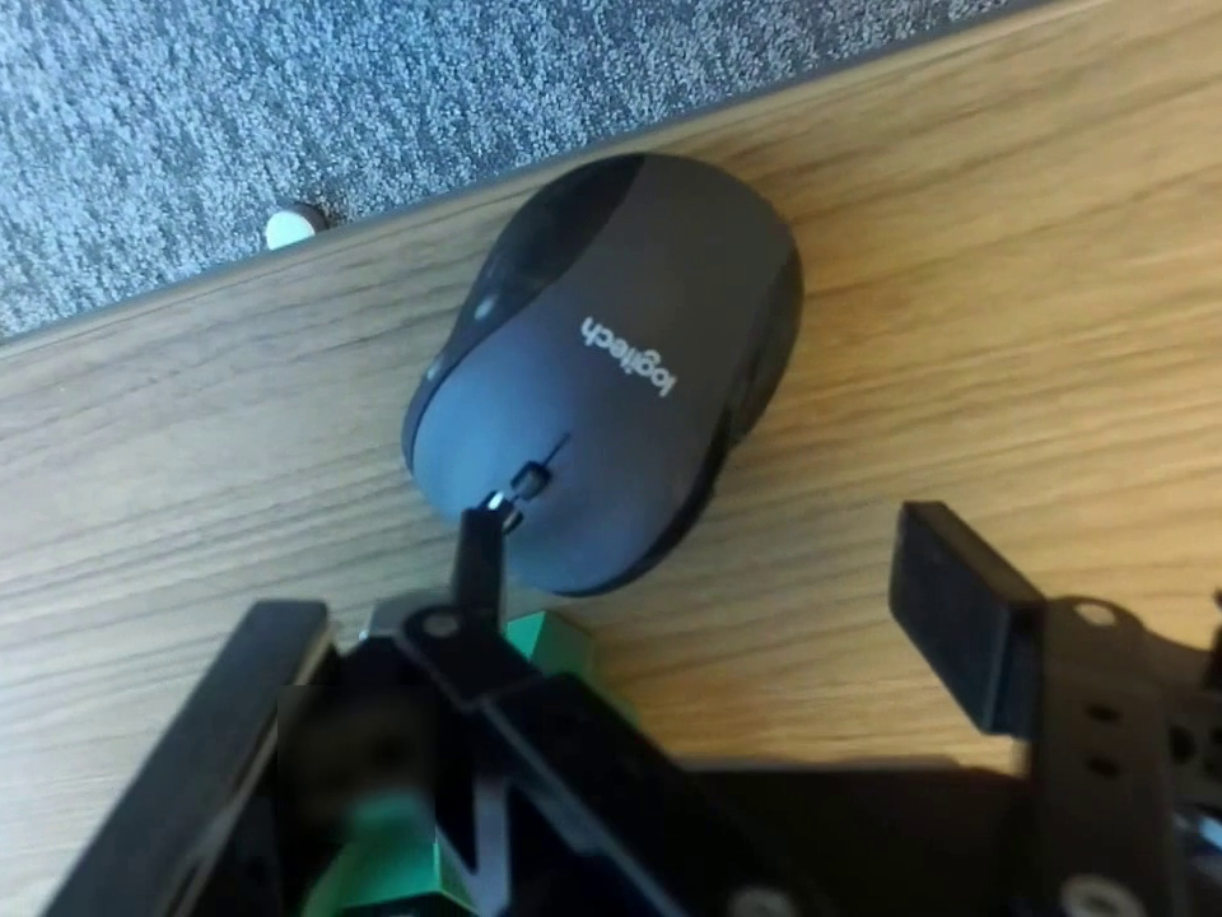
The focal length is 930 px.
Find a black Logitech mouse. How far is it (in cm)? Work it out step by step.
Pixel: (607, 367)
Endpoints: (474, 283), (735, 444)
Size in pixels = √((735 − 474)² + (444 − 283)²) = 307 px
Real size ≈ 6.1 cm
Depth = focal length × real size / size in pixels = 930 × 6.1 / 307 = 18.5 cm
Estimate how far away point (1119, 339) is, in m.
0.190
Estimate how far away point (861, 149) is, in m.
0.186
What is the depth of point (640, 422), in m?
0.175
